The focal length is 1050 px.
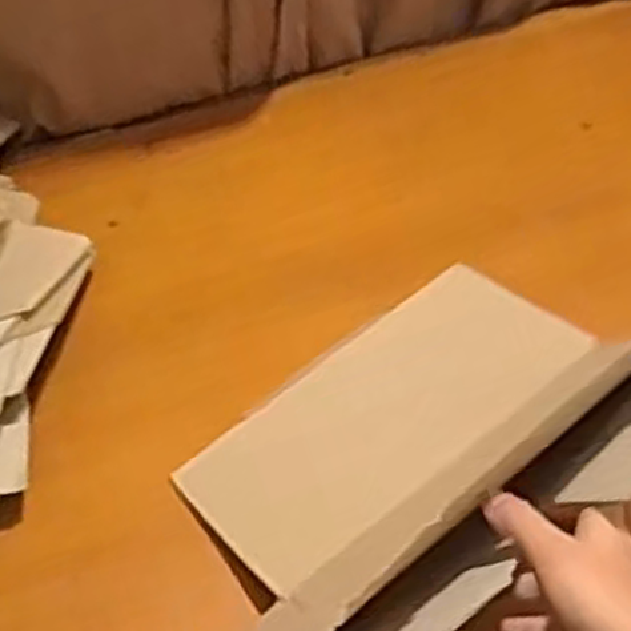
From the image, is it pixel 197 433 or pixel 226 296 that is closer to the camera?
pixel 197 433

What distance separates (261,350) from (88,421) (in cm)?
14.5

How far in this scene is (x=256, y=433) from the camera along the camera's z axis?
703 mm

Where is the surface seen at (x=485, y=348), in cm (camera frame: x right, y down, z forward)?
(11.2, 2.2, 70.9)

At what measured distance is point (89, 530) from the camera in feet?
2.28

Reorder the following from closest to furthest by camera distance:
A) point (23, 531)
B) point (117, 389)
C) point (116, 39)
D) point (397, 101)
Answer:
point (23, 531) → point (117, 389) → point (116, 39) → point (397, 101)

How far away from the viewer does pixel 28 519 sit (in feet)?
2.28

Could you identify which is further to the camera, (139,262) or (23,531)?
(139,262)

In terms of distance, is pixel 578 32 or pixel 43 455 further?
pixel 578 32

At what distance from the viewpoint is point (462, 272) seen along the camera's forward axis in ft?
2.54

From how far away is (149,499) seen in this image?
713 mm

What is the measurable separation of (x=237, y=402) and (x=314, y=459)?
11.4 cm

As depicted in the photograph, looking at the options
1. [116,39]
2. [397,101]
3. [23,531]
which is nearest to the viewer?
[23,531]

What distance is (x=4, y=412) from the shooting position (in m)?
0.69

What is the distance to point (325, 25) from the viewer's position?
0.96 m

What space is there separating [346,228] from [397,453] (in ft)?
0.87

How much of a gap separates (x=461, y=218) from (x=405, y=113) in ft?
0.41

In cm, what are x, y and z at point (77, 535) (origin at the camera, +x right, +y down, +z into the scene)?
(-16.0, 14.8, 69.2)

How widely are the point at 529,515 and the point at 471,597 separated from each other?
1.99 inches

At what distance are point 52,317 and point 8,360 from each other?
0.192 feet

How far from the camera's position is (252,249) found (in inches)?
33.95

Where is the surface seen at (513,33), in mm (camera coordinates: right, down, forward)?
(179, -255, 993)

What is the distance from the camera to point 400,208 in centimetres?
88.3
